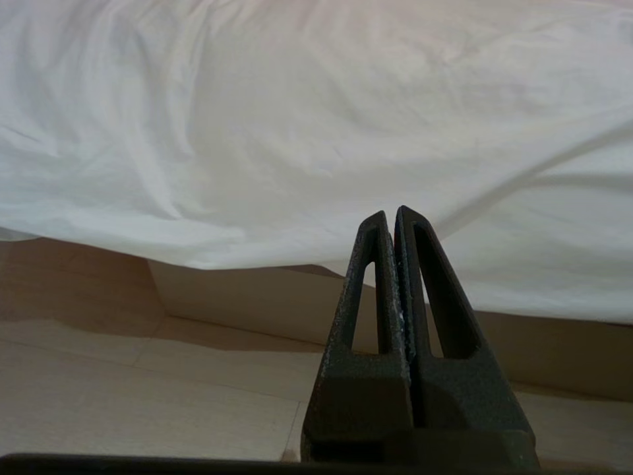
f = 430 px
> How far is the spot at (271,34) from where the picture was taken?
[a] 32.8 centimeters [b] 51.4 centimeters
b
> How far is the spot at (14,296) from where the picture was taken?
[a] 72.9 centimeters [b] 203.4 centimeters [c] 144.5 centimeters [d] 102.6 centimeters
d
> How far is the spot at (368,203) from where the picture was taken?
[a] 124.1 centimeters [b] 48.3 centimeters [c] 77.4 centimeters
b
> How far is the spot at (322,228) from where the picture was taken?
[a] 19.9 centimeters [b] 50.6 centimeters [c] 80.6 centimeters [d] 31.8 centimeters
b
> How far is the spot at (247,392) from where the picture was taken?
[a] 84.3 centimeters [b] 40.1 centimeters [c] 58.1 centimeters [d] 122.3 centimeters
a
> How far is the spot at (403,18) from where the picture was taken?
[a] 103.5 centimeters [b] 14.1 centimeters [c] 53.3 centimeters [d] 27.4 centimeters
c
